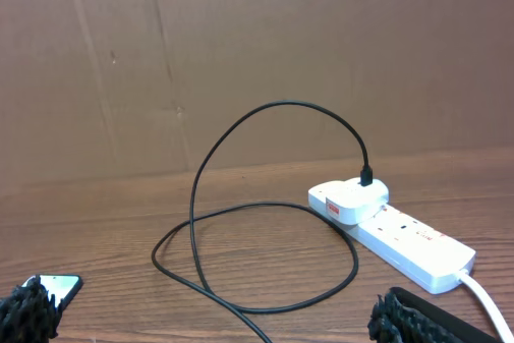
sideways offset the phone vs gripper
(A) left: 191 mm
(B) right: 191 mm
(A) left: 191 mm
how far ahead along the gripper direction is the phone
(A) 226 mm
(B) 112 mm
(A) 226 mm
